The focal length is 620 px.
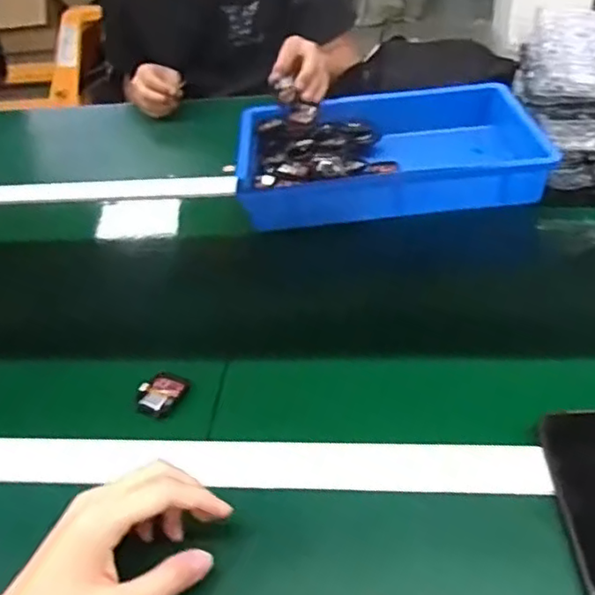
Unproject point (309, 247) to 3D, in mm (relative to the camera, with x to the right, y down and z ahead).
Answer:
(22, -84, 1017)

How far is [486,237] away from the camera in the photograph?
2.751ft

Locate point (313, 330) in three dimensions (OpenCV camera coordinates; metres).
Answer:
(0.029, 0.058, 1.083)

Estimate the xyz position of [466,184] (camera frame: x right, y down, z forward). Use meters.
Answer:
(0.196, -0.131, 0.705)

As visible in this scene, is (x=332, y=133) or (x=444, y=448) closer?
(x=444, y=448)

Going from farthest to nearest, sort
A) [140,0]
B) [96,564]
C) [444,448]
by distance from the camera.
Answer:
[140,0] > [444,448] > [96,564]

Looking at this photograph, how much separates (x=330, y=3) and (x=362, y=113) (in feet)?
1.323

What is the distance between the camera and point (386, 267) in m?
0.987

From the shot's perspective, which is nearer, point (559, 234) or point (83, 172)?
point (559, 234)

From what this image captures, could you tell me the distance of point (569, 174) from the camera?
73.5 cm

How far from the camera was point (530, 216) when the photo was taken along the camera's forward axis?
2.664 ft

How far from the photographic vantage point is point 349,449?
50.2cm

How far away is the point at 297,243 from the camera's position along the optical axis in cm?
102.2

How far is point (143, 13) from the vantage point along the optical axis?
107.9cm

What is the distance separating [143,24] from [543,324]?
844 millimetres

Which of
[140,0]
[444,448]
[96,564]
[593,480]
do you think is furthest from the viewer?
[140,0]

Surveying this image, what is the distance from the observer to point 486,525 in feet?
1.473

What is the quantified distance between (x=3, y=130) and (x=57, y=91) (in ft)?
3.979

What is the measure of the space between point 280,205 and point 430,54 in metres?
0.366

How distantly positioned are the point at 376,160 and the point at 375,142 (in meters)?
0.035

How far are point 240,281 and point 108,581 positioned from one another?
27.44 inches

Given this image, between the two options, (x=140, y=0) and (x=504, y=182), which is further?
(x=140, y=0)

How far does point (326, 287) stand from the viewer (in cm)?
104.5
